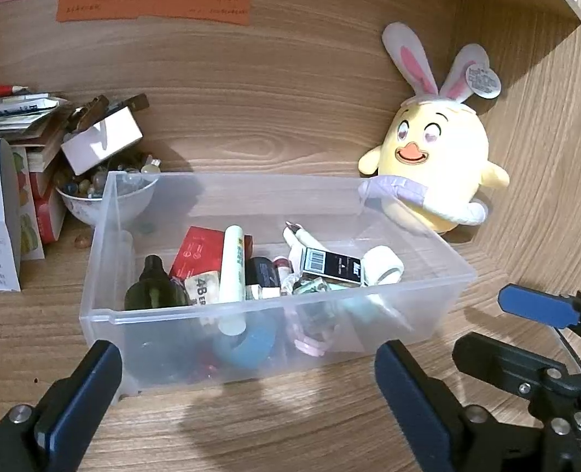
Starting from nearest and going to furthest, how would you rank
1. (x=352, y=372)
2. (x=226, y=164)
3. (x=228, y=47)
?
1. (x=352, y=372)
2. (x=228, y=47)
3. (x=226, y=164)

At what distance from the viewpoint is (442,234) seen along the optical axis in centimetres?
44.5

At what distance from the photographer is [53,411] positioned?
0.060m

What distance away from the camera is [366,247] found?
355mm

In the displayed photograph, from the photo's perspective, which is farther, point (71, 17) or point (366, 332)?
point (71, 17)

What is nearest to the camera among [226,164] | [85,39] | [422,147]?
[85,39]

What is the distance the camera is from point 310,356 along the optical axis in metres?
0.207

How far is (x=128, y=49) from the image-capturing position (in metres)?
0.284

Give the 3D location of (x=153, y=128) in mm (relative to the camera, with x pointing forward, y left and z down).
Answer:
(343, 150, -123)

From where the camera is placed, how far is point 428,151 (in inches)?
14.36

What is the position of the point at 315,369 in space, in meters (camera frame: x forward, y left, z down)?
(0.221, -0.019, 0.092)

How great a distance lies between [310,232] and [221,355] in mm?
200

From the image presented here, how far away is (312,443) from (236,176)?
0.710 ft

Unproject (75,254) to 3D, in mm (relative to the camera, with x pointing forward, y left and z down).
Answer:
(267, 198, 15)

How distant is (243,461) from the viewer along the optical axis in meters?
0.154

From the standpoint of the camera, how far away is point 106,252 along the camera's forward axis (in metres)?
0.178

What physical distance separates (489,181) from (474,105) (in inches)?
5.85

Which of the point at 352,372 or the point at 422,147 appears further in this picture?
the point at 422,147

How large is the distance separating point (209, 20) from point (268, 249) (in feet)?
0.840

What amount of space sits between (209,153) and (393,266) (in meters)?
0.246

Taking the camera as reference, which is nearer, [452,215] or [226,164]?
[452,215]

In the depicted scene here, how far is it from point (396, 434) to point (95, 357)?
187 millimetres

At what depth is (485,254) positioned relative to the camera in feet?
1.400
